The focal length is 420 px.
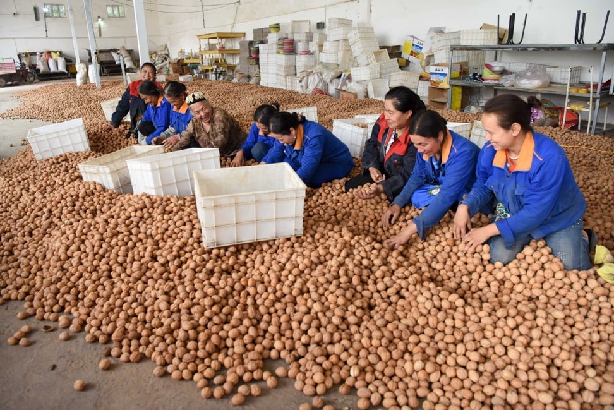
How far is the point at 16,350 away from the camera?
170 cm

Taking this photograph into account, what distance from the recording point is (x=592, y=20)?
4.99m

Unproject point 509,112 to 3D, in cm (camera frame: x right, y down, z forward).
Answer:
(81, -37, 167)

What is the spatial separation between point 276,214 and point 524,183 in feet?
3.76

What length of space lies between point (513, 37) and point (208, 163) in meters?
5.12

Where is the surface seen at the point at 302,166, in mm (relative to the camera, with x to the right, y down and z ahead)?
(-27, -258, 2787)

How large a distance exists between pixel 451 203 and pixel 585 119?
180 inches

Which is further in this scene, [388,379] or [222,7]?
[222,7]

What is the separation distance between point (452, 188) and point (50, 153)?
3.47 meters

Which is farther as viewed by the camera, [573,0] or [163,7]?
[163,7]

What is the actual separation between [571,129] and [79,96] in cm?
833

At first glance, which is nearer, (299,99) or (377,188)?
(377,188)

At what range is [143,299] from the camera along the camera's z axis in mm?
1872

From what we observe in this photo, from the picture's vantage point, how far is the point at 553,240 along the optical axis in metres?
1.90

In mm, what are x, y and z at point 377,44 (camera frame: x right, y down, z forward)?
(1242, -2830, 7340)

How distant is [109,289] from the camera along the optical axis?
76.7 inches

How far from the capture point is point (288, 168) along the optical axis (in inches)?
93.7

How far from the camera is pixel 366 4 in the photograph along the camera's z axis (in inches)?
323

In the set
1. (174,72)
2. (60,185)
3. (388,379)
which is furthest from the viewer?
(174,72)

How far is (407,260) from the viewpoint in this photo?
2.07 m

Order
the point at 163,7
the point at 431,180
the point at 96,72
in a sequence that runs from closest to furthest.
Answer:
the point at 431,180 < the point at 96,72 < the point at 163,7

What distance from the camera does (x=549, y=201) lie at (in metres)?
1.74

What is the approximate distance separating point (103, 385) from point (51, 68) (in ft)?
52.6
